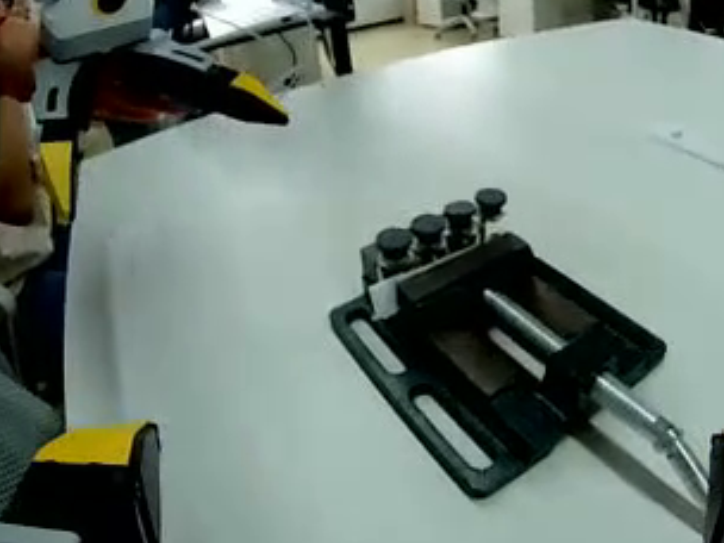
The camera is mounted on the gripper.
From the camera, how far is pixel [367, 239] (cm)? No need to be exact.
approx. 38 centimetres
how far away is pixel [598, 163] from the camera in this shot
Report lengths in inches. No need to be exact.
approx. 17 inches
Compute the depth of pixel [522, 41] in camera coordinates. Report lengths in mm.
approx. 830 millimetres
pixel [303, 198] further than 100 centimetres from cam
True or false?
false
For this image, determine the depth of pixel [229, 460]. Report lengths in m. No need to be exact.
approx. 0.24 metres
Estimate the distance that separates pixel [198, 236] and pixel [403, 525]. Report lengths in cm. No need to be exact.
approx. 30 centimetres
